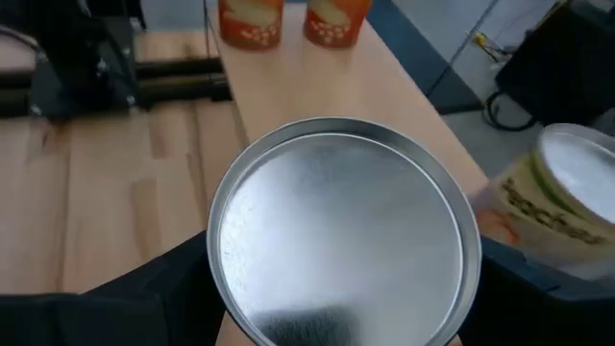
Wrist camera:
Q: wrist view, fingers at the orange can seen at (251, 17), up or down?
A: up
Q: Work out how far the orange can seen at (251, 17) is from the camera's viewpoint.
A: 11.4 in
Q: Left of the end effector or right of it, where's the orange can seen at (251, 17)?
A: left
